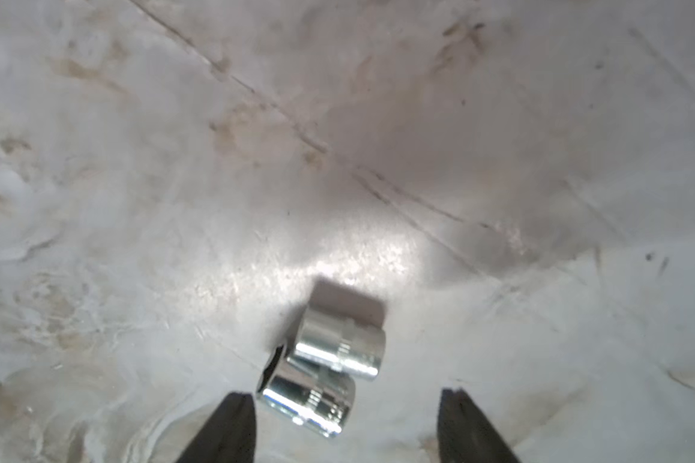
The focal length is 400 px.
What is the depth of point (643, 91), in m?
0.092
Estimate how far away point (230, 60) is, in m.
0.097
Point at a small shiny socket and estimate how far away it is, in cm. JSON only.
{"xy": [311, 393], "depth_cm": 11.6}
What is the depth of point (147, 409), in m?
0.146
